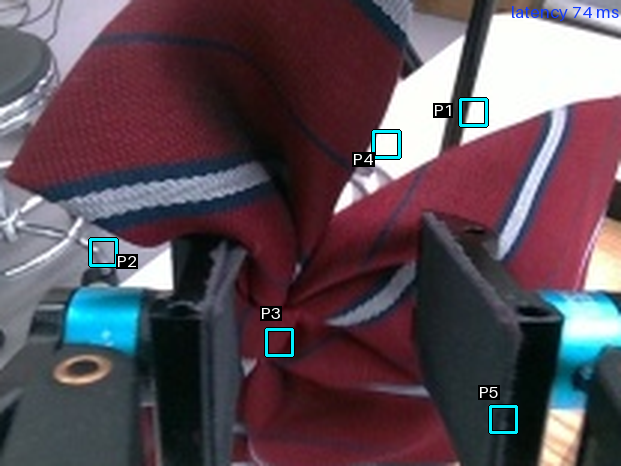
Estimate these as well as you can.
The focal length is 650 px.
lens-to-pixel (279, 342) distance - 11.7 centimetres
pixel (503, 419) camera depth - 7.8 centimetres
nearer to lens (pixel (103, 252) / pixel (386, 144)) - pixel (386, 144)
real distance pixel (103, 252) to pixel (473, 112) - 92.4 centimetres
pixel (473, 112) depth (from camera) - 38.9 centimetres
